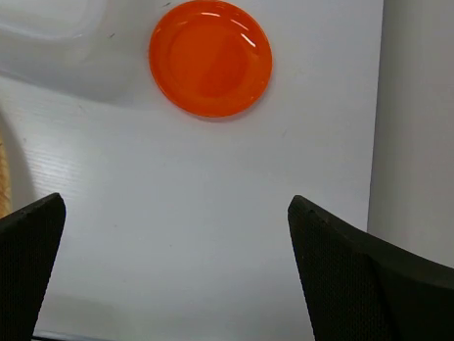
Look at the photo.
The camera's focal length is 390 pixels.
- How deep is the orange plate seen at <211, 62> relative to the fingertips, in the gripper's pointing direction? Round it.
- 12 in
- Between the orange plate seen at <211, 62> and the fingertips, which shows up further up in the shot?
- The orange plate seen at <211, 62>
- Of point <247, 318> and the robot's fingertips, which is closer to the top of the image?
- The robot's fingertips
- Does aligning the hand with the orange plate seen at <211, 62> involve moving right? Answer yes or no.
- Yes
